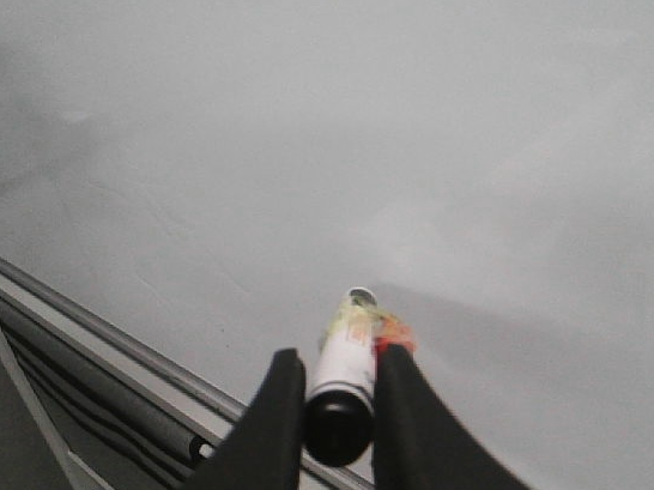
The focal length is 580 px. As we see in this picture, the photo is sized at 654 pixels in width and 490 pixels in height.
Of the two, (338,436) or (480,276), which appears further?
(480,276)

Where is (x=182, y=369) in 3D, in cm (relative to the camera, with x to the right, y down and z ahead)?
(-11.0, 9.5, 45.3)

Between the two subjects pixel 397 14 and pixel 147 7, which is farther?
pixel 147 7

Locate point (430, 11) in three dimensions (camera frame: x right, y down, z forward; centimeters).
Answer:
(3.1, -7.1, 17.6)

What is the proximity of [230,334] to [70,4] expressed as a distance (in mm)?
203

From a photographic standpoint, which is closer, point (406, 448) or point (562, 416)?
point (406, 448)

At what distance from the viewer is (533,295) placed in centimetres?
20.3

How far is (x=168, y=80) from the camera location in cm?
27.7

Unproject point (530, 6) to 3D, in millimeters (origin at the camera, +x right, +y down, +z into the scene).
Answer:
(55, -65, 157)

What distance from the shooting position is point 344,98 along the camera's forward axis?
21.4cm

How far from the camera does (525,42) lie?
0.163 metres

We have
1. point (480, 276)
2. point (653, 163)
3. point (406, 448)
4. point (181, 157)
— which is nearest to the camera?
point (406, 448)

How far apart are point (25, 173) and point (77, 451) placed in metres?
0.575

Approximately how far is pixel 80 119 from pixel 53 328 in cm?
34.0

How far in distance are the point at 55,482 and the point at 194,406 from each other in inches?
33.86

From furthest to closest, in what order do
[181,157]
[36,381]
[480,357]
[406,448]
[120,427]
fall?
[36,381], [120,427], [181,157], [480,357], [406,448]

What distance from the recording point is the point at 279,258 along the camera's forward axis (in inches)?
11.48

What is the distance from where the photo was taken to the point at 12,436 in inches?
41.56

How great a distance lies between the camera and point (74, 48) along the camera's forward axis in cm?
31.8

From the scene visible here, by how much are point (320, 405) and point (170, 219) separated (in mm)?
265

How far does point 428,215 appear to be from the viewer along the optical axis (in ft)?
0.707

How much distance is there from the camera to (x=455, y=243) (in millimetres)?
214

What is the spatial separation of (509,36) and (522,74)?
1.1 centimetres
